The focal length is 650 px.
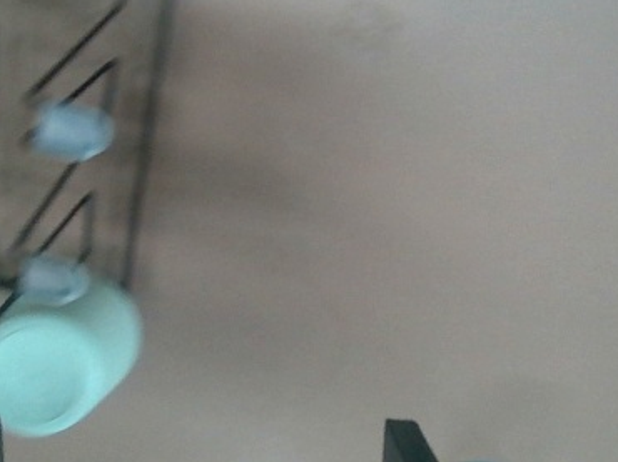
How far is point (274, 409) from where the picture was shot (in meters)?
0.48

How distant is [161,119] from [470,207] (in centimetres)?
19.7

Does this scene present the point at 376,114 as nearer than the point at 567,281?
Yes

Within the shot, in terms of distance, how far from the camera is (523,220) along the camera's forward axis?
0.41m

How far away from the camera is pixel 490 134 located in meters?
0.39

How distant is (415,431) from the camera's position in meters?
0.15

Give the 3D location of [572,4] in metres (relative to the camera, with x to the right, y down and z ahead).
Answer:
(0.141, -0.123, 0.356)

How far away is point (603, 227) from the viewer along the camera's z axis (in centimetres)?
41.5

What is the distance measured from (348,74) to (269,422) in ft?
0.87

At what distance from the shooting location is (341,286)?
433 mm

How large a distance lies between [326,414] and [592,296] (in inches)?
7.78

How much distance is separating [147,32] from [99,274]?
168 mm

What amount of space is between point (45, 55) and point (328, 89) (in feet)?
0.55

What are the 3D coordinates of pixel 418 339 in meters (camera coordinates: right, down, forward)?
(0.073, 0.073, 0.452)

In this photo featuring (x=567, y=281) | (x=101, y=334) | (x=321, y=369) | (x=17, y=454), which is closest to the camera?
(x=101, y=334)

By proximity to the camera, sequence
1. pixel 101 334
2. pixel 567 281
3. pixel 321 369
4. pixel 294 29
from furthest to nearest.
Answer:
1. pixel 321 369
2. pixel 567 281
3. pixel 294 29
4. pixel 101 334

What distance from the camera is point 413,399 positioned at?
1.557 feet

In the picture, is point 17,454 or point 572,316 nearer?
point 572,316

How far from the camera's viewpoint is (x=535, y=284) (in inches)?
17.06

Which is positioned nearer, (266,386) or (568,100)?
(568,100)

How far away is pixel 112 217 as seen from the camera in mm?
410

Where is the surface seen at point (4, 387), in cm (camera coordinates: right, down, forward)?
(-13.3, 6.9, 27.3)

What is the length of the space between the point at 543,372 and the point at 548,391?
0.02 metres
